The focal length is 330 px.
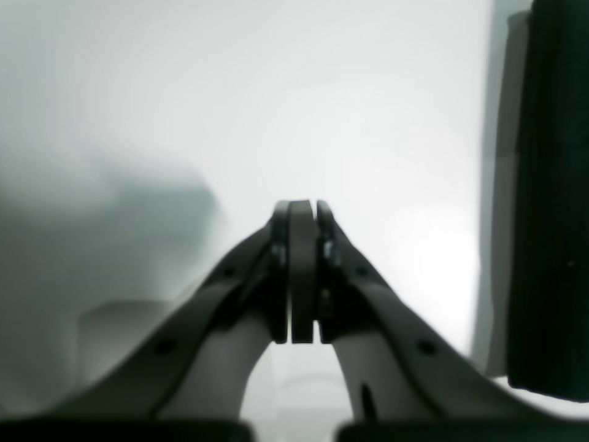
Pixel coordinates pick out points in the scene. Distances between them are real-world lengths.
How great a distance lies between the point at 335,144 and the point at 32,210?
6.20 inches

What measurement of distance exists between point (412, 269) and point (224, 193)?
4.11 inches

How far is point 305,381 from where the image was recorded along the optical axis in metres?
0.18

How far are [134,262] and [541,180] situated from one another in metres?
0.22

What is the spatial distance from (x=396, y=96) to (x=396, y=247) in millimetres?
78

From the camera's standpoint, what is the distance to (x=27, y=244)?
0.555ft

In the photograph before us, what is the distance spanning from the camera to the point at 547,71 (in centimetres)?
17.1

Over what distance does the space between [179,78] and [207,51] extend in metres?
0.02

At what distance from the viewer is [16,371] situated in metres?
0.17

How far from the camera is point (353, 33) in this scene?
172mm

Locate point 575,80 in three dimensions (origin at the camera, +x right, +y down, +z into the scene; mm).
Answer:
(146, -73, 170)

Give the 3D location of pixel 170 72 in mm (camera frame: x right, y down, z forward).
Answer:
(-62, -74, 168)

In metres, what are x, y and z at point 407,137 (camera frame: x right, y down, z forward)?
(0.058, -0.043, 0.172)

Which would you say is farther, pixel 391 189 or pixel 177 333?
pixel 391 189

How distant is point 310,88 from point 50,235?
15.2 centimetres

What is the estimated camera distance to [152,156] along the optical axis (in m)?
0.17

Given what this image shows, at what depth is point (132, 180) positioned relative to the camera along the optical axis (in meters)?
0.17

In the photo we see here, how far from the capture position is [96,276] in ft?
0.56

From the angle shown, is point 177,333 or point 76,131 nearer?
point 177,333

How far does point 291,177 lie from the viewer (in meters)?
0.17

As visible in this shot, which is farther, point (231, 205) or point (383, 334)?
point (231, 205)
